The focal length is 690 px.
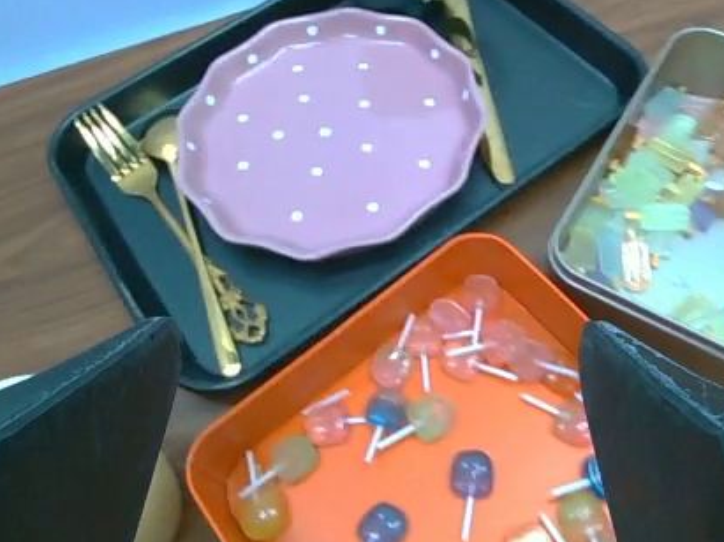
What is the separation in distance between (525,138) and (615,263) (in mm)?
104

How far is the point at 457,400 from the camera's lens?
35.7cm

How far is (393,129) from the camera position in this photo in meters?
0.434

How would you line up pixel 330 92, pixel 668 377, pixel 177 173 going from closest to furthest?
pixel 668 377 < pixel 177 173 < pixel 330 92

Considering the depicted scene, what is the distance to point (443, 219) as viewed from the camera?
0.410 metres

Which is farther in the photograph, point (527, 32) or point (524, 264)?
point (527, 32)

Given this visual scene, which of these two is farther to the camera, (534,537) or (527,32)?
(527,32)

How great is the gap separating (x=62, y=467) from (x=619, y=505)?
0.090 metres

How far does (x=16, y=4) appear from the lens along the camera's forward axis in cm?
48.5

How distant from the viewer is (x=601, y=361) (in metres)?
0.130

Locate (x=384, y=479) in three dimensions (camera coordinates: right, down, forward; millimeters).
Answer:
(12, 102, 345)

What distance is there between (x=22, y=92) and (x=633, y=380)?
0.526m

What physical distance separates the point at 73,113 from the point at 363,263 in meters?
0.223

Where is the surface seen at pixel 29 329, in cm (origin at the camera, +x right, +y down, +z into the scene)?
(-19.6, 3.4, 42.3)

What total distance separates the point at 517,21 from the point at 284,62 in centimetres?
16.7

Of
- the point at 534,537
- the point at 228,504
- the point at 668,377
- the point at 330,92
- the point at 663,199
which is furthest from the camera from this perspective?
the point at 330,92

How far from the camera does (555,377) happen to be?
0.349 m

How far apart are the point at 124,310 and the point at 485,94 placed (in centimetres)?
26.1

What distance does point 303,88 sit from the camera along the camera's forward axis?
0.460 meters

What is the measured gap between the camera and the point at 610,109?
42.2 cm

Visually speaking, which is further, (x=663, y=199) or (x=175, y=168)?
(x=175, y=168)

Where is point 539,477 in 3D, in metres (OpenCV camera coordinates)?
(0.087, 0.100, 0.333)

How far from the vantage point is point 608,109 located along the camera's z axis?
0.424 m
